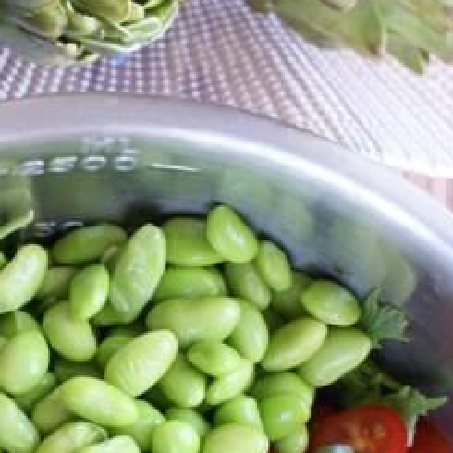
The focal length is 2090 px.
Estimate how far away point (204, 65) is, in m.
0.551
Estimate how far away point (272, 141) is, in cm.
45.8
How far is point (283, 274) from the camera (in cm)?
47.5
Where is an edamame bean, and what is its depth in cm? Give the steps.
Location: (137, 270)
Endpoints: (122, 315), (154, 224)
Size in pixels = √((154 - 122)² + (315 - 224)²) = 96 px
Real size ≈ 2.1 cm
Distance from the camera = focal length × real size / size in pixels = 2090 × 2.1 / 96 = 45.7 cm
